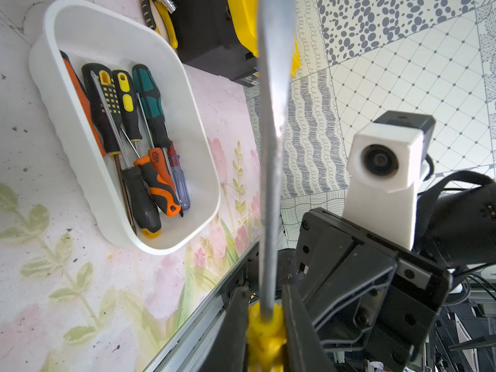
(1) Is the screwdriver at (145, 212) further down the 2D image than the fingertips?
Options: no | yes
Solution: no
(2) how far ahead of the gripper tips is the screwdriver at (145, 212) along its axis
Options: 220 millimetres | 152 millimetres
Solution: 152 millimetres
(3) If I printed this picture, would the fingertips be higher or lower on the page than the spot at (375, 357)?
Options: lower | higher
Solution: higher
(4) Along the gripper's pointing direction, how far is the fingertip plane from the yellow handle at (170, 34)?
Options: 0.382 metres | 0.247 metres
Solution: 0.382 metres
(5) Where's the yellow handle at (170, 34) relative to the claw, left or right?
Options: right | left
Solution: left
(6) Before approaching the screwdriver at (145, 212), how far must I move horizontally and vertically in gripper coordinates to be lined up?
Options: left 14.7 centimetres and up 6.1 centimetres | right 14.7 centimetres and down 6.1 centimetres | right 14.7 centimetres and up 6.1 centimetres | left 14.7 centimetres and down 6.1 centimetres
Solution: left 14.7 centimetres and down 6.1 centimetres
